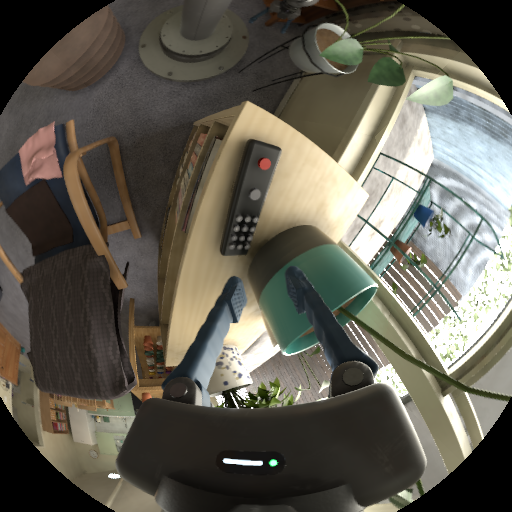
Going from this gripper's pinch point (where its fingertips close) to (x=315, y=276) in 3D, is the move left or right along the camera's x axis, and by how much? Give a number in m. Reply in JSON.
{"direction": "right", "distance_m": 0.069}

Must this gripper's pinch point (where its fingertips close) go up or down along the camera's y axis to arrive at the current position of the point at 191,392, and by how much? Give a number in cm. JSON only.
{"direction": "down", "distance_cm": 3.0}

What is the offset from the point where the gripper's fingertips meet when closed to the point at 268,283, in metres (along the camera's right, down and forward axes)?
(0.010, 0.012, 0.092)

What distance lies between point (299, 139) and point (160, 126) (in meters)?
0.840

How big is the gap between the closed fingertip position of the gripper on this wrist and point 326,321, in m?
0.088

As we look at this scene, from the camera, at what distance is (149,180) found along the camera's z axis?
30.76 inches

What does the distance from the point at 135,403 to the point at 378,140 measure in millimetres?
6293

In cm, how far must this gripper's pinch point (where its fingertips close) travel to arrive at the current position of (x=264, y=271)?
10.4

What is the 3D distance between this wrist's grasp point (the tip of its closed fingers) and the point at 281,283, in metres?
0.078

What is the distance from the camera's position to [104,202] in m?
0.716

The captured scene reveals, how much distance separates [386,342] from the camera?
177 millimetres

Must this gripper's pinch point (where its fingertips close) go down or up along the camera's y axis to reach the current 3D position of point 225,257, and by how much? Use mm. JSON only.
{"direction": "up", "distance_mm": 28}

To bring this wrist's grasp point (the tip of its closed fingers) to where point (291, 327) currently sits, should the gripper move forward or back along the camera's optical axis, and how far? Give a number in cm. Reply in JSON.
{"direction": "forward", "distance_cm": 4.0}

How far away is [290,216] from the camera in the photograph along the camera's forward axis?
0.932ft

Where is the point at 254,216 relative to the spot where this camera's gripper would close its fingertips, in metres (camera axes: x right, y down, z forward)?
(-0.011, -0.083, 0.057)

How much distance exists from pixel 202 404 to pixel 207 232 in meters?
0.215

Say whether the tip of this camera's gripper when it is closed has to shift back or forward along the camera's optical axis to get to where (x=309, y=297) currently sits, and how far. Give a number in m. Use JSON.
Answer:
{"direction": "back", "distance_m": 0.054}

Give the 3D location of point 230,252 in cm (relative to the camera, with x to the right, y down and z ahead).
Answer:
(-3.8, -0.5, 26.0)

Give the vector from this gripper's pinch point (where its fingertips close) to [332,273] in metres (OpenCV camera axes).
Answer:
(0.092, -0.007, 0.044)

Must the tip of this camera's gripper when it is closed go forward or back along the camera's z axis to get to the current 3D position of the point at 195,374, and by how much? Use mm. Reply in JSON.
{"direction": "back", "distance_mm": 99}
